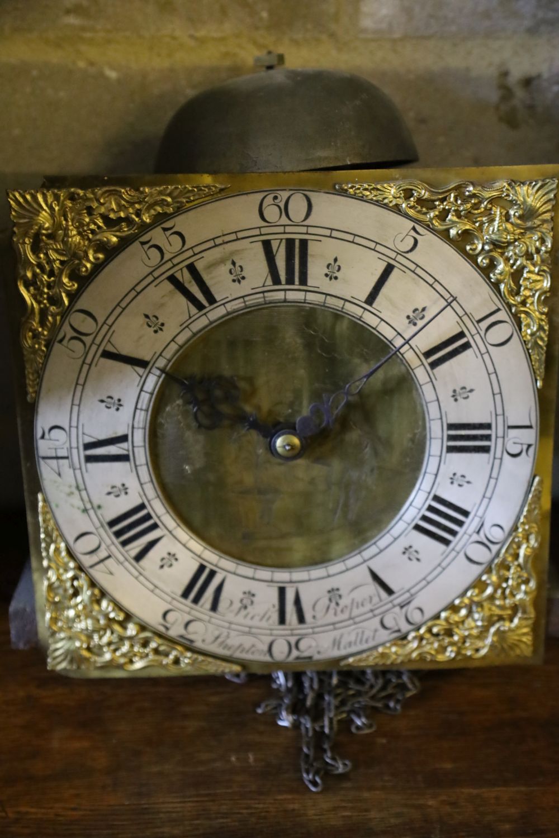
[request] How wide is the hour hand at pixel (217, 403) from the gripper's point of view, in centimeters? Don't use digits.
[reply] three centimetres
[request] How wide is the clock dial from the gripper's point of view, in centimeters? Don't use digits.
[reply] twenty-five centimetres
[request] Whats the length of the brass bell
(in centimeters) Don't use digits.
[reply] twelve centimetres
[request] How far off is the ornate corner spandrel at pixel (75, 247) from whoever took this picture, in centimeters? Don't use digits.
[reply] forty-five centimetres
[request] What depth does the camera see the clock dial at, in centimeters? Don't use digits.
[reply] forty-six centimetres
